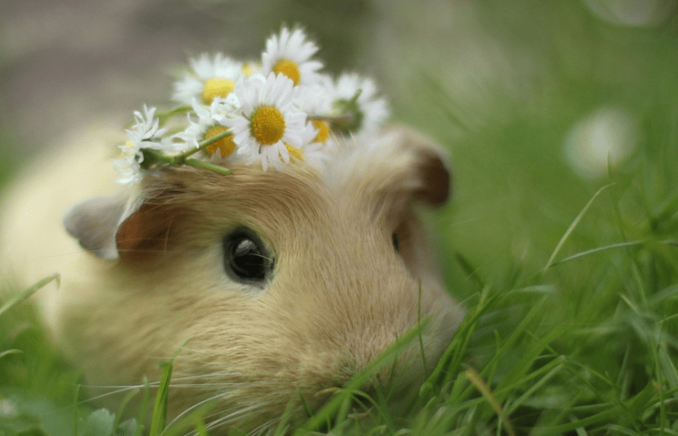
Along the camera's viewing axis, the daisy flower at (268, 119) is 6.4 inches out.
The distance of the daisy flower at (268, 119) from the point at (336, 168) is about 1.0 inches.
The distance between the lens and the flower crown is 6.4 inches.
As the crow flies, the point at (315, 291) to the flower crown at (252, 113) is 1.6 inches.
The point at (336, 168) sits 7.1 inches from the camera.
